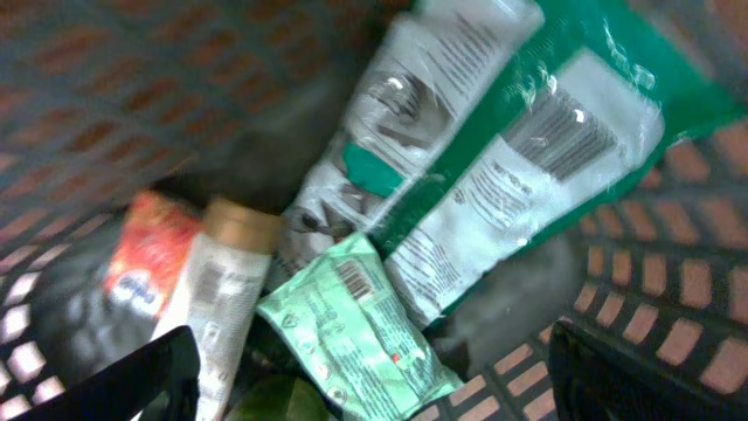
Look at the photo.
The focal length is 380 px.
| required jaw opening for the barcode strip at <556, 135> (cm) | 3 |
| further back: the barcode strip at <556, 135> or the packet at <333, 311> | packet |
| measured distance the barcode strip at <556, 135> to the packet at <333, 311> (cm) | 16 |
